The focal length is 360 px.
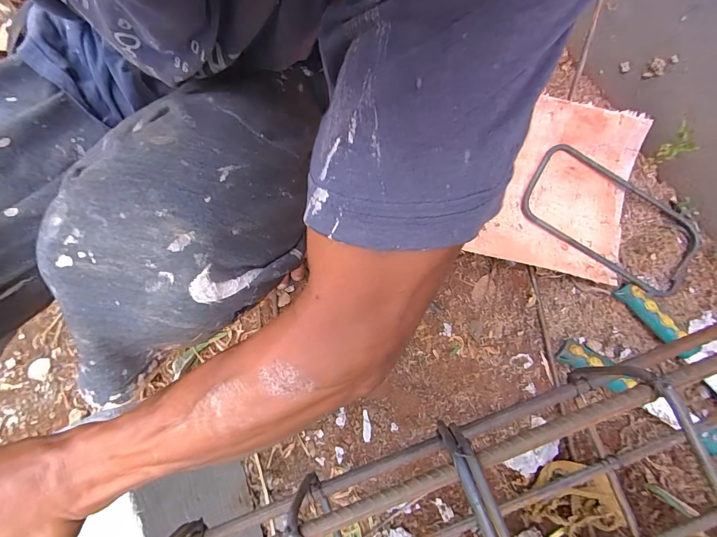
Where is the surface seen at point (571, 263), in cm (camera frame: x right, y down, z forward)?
(27.8, -0.6, 47.0)

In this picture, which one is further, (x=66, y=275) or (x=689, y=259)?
(x=689, y=259)

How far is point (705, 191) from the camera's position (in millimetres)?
598

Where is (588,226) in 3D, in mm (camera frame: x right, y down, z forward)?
(307, -56, 482)

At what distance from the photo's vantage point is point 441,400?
504 mm

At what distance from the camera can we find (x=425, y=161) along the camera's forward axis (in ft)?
0.451

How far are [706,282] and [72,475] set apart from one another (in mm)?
709

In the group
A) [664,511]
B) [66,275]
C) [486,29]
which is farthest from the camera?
[664,511]

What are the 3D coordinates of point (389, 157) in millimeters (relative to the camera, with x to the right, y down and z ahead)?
(12, -43, 138)

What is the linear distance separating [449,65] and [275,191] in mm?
144

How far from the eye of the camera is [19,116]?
1.088ft

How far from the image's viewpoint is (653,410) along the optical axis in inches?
17.48

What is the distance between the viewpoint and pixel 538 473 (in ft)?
1.497

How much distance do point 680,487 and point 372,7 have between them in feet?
1.945

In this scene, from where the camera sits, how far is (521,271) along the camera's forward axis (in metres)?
0.511

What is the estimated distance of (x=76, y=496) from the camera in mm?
230

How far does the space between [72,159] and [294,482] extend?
1.605 ft

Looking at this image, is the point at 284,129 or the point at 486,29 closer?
the point at 486,29

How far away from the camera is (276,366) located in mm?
181

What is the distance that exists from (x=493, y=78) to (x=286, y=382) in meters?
0.160

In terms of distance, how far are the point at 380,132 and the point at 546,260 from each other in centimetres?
39.9

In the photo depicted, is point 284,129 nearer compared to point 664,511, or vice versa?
point 284,129

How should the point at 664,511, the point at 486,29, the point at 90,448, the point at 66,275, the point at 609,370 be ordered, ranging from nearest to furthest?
the point at 486,29, the point at 66,275, the point at 90,448, the point at 609,370, the point at 664,511
